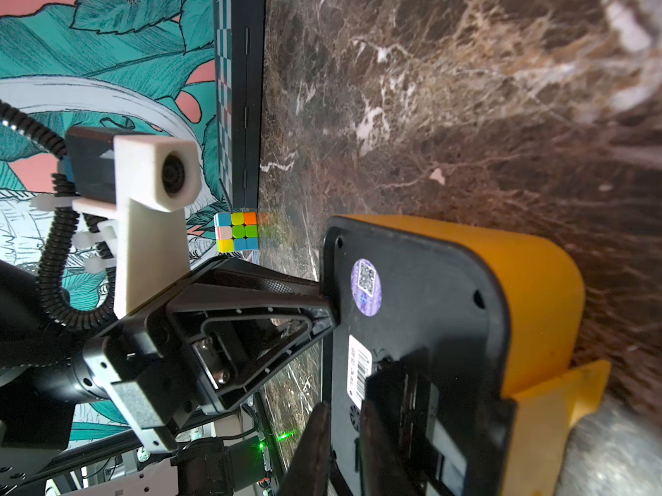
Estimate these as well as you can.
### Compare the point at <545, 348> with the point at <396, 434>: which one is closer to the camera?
The point at <545, 348>.

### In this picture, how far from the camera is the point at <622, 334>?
7.3 centimetres.

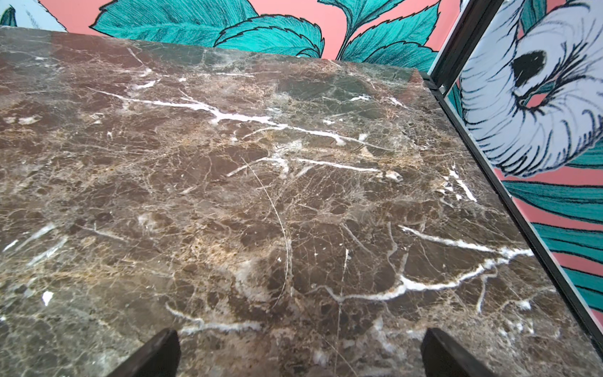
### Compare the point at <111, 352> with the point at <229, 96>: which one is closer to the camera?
The point at <111, 352>.

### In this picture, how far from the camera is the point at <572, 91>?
26.2 centimetres.

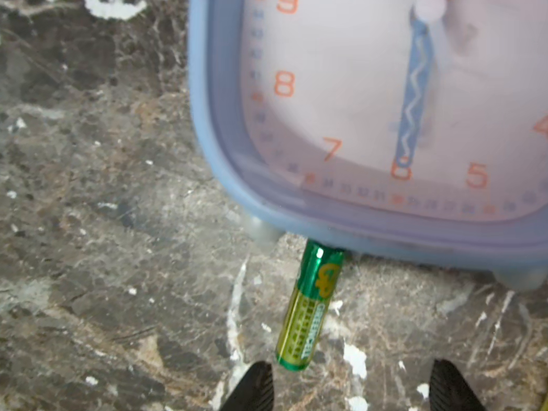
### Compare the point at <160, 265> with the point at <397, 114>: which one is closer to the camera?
The point at <397, 114>.

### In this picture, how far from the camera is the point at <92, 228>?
15.6 centimetres.

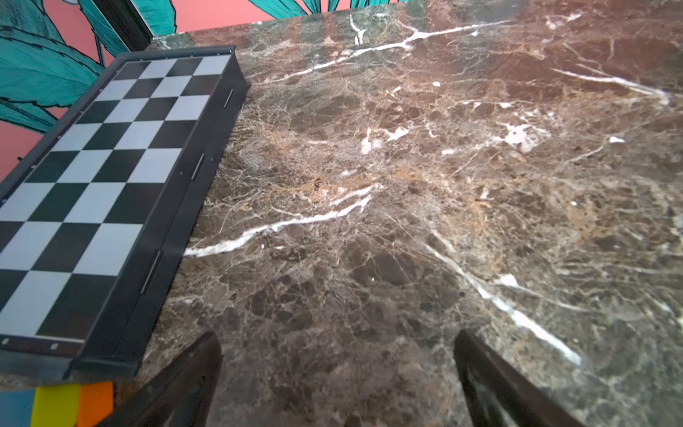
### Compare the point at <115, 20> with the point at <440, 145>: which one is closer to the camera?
The point at <440, 145>.

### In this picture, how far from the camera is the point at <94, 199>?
14.9 centimetres.

